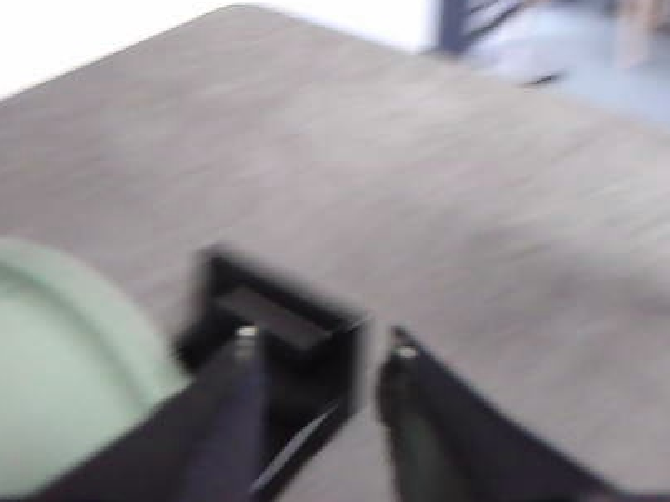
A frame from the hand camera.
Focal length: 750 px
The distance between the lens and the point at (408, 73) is 86.1 cm.
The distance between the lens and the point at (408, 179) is 69.1 cm.
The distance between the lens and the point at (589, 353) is 53.6 cm.
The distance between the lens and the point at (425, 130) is 76.4 cm.
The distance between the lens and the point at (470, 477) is 8.4 cm.
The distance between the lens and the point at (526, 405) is 49.7 cm.
